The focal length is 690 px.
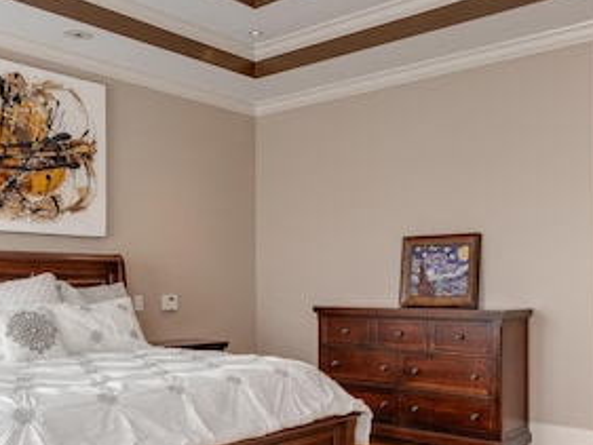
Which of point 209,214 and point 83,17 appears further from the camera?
point 209,214

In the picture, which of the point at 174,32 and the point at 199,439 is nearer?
the point at 199,439

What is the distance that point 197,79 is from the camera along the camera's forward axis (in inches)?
220

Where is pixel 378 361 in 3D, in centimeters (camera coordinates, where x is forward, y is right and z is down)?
(476, 58, 99)

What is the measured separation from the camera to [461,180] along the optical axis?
5.00 m

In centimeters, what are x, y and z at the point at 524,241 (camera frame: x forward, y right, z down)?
(463, 155, 14)

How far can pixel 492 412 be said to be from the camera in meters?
4.17

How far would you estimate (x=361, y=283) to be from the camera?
553cm

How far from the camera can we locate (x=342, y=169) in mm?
5736

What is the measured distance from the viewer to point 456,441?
429 cm

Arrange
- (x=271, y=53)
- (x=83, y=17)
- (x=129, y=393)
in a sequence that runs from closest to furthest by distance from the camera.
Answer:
(x=129, y=393) < (x=83, y=17) < (x=271, y=53)

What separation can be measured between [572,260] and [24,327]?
131 inches

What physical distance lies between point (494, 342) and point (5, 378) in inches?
110

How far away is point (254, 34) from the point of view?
5.07 metres

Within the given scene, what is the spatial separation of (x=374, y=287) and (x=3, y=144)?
2852mm

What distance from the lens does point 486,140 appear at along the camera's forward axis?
488 centimetres

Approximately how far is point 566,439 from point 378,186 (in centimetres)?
233

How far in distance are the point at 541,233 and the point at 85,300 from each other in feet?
9.93

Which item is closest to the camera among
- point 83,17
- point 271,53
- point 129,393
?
point 129,393

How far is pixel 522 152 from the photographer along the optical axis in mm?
4697

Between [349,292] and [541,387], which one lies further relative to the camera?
[349,292]

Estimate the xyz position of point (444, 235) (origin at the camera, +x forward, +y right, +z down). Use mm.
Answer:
(5014, 1088, 101)

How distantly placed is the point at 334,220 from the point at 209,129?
51.9 inches
